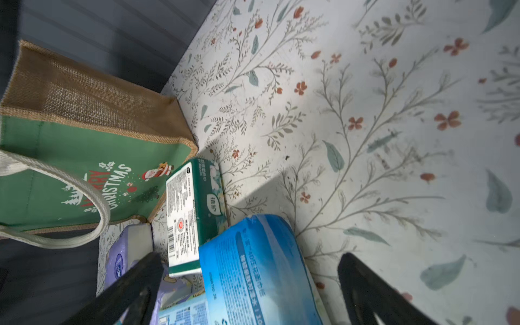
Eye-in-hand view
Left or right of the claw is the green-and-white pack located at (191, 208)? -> For the green-and-white pack located at (191, 208), it's left.
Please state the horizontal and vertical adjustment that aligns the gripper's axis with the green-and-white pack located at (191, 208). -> Shift 8.2cm to the left and 7.4cm down.
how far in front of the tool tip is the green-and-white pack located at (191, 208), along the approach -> Approximately 12.6cm.
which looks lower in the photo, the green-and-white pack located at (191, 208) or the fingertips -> In the photo, the fingertips appear lower than the green-and-white pack located at (191, 208).
